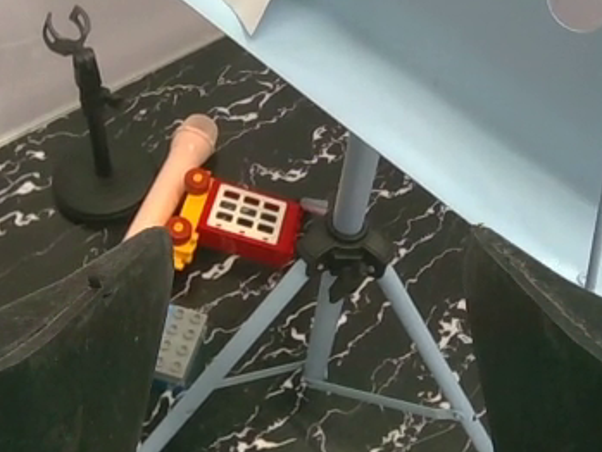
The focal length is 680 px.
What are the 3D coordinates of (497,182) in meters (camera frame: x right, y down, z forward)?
(0.065, -0.015, 0.222)

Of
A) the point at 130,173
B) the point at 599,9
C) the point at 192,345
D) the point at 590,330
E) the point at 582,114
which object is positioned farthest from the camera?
the point at 130,173

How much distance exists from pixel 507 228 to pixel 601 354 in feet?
0.446

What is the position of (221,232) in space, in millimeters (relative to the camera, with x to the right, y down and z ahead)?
(-80, 5, 692)

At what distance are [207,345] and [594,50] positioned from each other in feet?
1.741

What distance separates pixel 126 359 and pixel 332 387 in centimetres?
48.2

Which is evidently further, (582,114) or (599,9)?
(582,114)

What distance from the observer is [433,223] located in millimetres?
770

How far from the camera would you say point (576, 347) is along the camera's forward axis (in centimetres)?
8.5

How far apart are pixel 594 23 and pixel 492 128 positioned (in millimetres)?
53

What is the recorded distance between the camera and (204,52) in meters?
0.907

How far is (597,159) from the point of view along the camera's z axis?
208mm

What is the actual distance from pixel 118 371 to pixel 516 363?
65 millimetres

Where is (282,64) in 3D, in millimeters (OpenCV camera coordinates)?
(-7, -60, 245)

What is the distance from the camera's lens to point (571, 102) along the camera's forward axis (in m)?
0.204

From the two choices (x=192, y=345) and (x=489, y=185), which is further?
(x=192, y=345)

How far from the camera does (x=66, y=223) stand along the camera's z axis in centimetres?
73.1

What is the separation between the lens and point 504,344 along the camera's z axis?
4.64 inches

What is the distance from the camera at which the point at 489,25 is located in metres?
0.210

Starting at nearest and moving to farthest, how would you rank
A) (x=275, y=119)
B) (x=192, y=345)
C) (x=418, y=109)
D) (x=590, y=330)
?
(x=590, y=330) < (x=418, y=109) < (x=192, y=345) < (x=275, y=119)

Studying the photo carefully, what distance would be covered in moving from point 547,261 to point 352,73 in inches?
3.79

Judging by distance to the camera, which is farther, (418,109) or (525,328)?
(418,109)

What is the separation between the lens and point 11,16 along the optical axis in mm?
741
